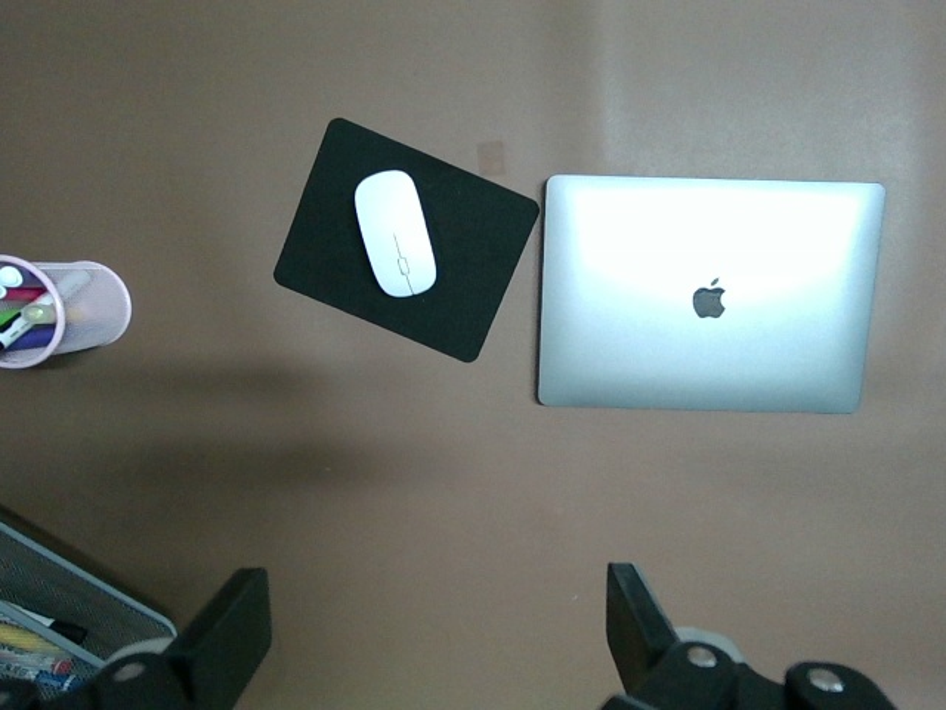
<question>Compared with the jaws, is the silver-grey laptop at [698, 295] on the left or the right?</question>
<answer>right</answer>
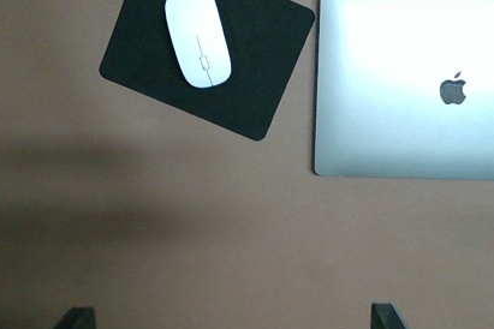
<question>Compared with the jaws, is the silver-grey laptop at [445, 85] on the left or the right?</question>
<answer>right</answer>
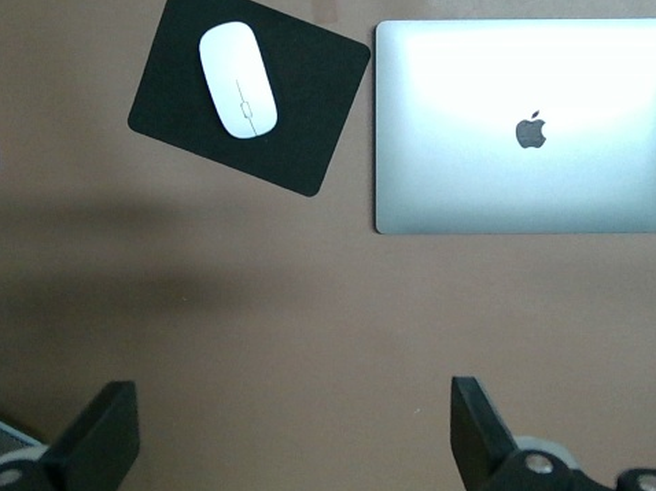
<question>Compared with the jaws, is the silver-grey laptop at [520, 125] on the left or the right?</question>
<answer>right</answer>
